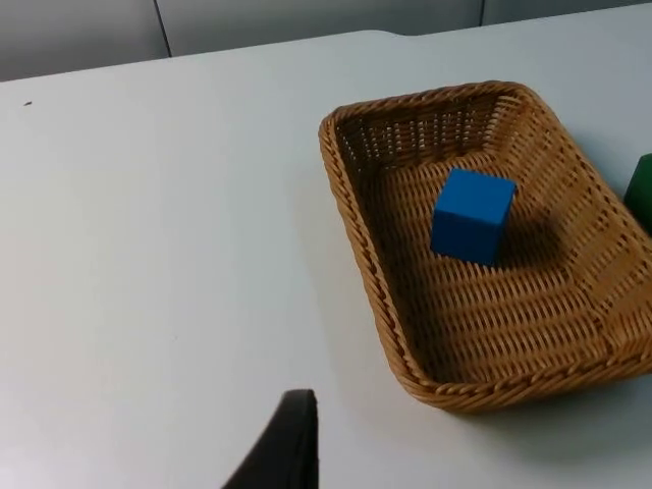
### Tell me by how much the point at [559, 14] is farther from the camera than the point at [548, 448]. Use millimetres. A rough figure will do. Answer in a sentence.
Behind the point at [548, 448], at a greater camera distance, sits the point at [559, 14], by 429mm.

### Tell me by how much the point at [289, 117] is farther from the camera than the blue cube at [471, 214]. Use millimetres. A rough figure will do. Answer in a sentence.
Behind the blue cube at [471, 214], at a greater camera distance, sits the point at [289, 117], by 204mm.

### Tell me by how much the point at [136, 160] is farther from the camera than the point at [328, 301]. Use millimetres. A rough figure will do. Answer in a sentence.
Behind the point at [328, 301], at a greater camera distance, sits the point at [136, 160], by 138mm.

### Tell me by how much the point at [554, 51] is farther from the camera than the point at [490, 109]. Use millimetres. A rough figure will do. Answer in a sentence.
Behind the point at [490, 109], at a greater camera distance, sits the point at [554, 51], by 145mm.

